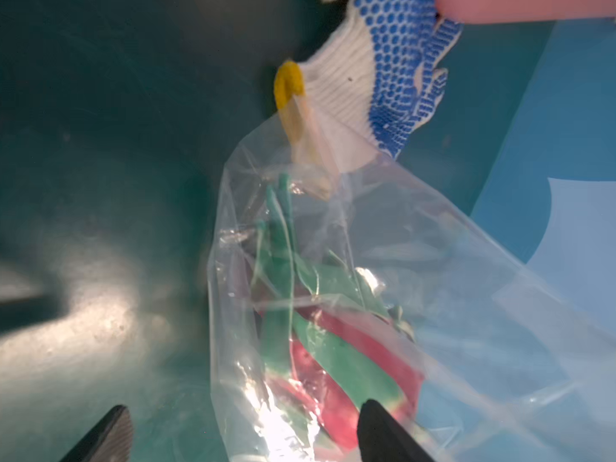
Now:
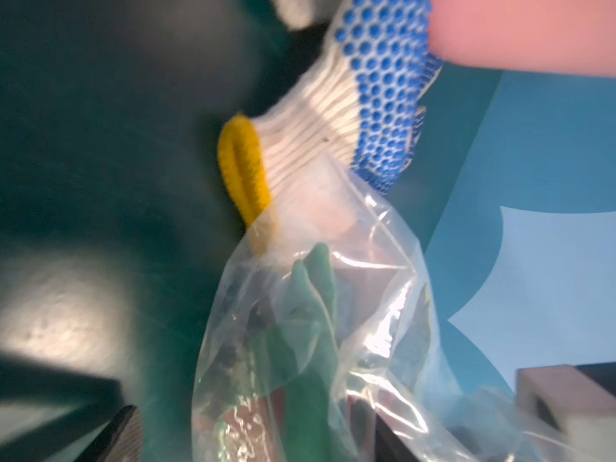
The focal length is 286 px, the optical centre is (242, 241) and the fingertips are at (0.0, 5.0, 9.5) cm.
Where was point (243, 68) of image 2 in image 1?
[291, 33]
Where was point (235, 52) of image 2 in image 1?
[287, 20]
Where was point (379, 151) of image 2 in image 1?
[391, 88]
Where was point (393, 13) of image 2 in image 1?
out of view
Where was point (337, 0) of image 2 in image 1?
out of view
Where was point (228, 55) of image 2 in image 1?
[283, 23]
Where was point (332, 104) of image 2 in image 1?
[354, 52]
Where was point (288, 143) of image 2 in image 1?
[323, 80]
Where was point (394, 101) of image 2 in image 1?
[400, 46]
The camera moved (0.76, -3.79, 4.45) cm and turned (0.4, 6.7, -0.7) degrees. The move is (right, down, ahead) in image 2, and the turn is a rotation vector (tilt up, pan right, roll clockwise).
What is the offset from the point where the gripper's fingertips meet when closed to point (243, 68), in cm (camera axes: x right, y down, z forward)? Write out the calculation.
Match in image 1: (291, 33)
Lens distortion: small, but non-square pixels can throw off triangulation
Depth by eye ≈ 8.2 cm
Right of the camera ≈ 0.0 cm
Down from the camera ≈ -4.7 cm
Offset = (right, down, depth) − fingertips = (0.0, -4.7, 8.2) − (0.0, 5.0, 9.5) = (0.0, -9.7, -1.3) cm
Between the fingers? no
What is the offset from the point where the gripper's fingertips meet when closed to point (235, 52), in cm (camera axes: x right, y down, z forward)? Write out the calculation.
Match in image 1: (287, 20)
Lens distortion: small, but non-square pixels can throw off triangulation
Depth by eye ≈ 7.9 cm
Right of the camera ≈ -0.2 cm
Down from the camera ≈ -4.9 cm
Offset = (right, down, depth) − fingertips = (-0.2, -4.9, 7.9) − (0.0, 5.0, 9.5) = (-0.2, -9.9, -1.6) cm
Between the fingers? no
